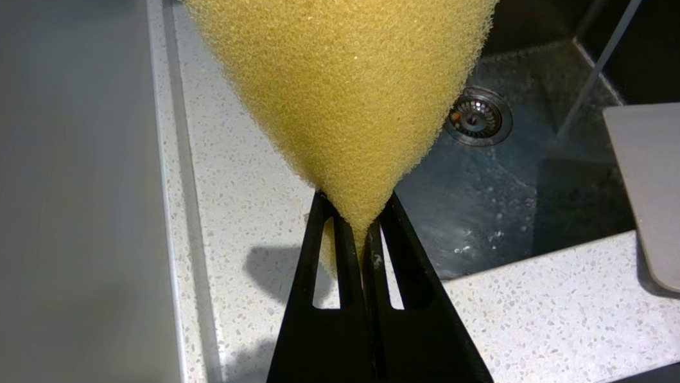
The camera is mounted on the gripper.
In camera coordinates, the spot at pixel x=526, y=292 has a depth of 33 cm.
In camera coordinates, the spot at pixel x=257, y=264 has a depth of 34 cm.
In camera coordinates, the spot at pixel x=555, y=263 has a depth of 34 cm.
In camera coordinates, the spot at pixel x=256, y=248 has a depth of 34 cm.
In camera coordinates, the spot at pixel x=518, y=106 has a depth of 70 cm.
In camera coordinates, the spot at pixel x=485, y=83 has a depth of 73 cm.
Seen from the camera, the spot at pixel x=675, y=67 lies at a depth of 58 cm.
